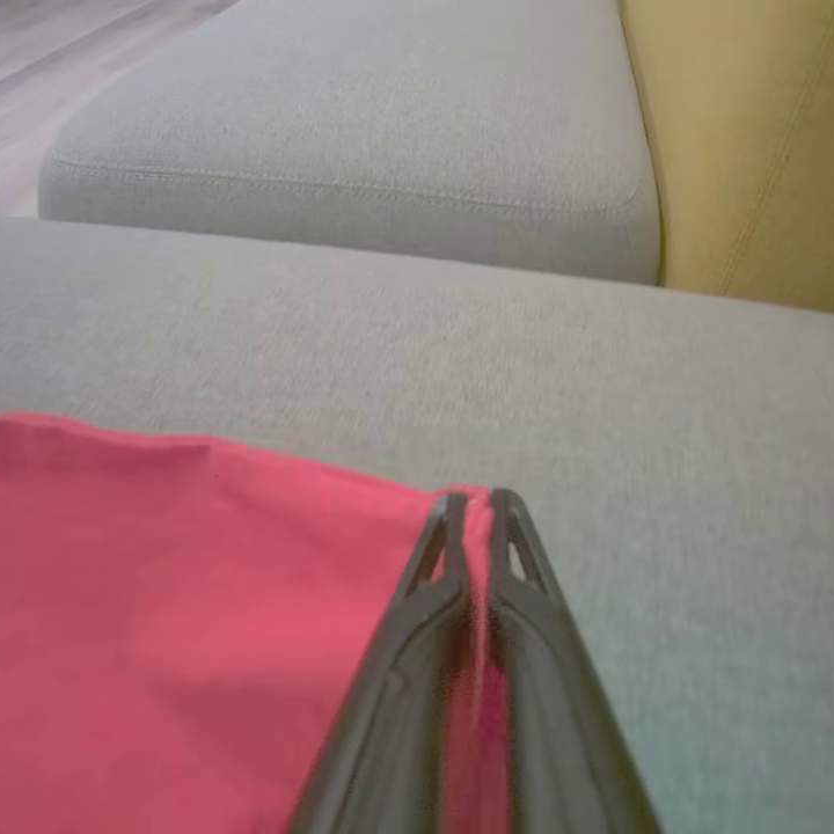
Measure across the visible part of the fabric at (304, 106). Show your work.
True size ≈ 50.1 cm
Edge pixels: (114, 86), (645, 143)
Apparent size = √((645 - 114)² + (143 - 86)²) = 534 px
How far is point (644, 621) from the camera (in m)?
0.17
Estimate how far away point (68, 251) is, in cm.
30.6
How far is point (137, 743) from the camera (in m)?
0.14
